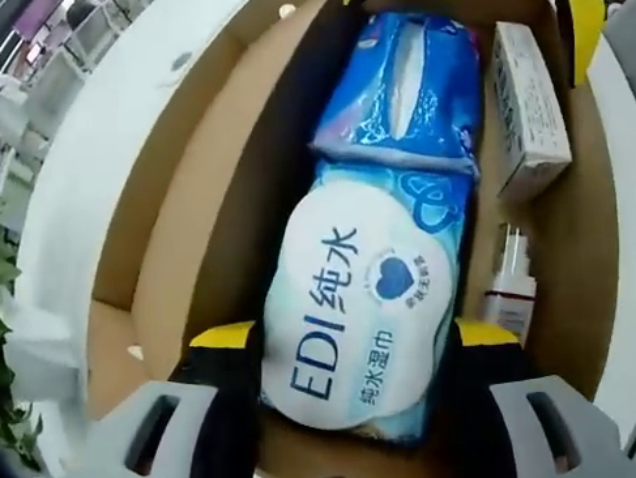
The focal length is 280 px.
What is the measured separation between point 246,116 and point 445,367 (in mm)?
141

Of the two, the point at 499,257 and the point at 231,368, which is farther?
the point at 499,257

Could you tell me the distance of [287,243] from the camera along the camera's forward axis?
12.0cm

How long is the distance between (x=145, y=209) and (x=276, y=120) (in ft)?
0.522

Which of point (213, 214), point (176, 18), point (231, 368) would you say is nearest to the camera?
point (231, 368)

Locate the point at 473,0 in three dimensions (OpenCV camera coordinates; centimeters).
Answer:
(10.5, -16.4, 11.5)

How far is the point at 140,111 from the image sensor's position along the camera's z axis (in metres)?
0.305

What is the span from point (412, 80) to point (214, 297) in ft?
0.476

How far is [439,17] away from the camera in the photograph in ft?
0.446

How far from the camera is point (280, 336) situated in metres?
0.113

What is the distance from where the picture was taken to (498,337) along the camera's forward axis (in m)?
0.080

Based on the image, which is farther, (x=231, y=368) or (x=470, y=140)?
(x=470, y=140)

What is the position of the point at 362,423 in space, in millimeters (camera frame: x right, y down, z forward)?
(16, 80, 98)

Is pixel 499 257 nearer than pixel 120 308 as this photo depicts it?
Yes

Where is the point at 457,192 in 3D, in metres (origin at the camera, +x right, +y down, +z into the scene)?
(0.065, -0.020, 0.116)

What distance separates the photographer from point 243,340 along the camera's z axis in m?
0.097

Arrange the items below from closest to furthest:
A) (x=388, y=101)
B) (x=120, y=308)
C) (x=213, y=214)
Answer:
(x=213, y=214), (x=388, y=101), (x=120, y=308)

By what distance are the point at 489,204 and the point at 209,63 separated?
0.915 ft

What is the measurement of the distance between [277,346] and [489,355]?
0.272 ft

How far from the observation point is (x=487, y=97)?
6.54 inches

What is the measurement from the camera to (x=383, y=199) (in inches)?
4.40

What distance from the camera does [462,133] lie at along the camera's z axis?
12.5 centimetres

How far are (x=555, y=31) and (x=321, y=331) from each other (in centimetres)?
21.9
